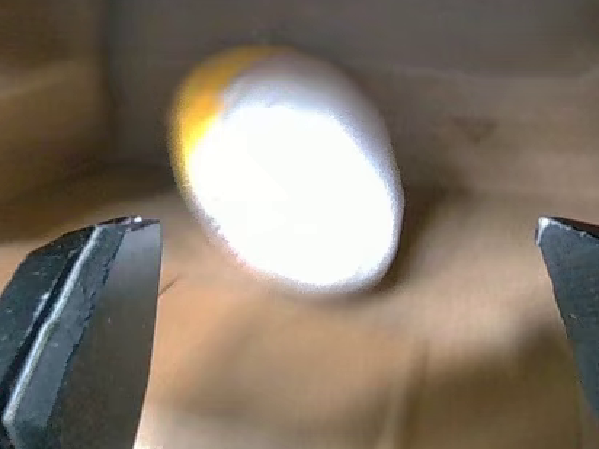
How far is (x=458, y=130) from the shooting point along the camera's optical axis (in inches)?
7.98

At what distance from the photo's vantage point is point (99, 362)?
0.069m

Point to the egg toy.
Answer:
(291, 188)

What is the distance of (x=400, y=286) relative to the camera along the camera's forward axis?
6.69 inches

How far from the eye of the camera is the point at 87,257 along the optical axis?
0.244 ft

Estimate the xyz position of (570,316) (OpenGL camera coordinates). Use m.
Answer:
(0.045, -0.015, -0.096)

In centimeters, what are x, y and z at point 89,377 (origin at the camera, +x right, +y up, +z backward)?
(-2.4, -1.8, -6.6)

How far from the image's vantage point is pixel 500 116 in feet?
0.646

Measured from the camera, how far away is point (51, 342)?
6.3 centimetres

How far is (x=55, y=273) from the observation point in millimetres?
72

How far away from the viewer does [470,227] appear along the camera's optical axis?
19.2 cm
